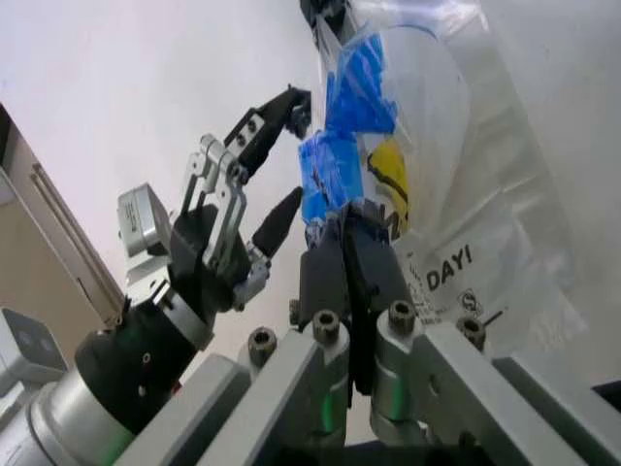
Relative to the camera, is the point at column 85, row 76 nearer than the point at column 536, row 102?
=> No
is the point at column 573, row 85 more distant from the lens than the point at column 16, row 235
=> No
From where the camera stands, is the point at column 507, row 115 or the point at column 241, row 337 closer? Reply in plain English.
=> That would be the point at column 507, row 115.
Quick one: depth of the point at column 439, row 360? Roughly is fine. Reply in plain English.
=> It's about 7 cm away.
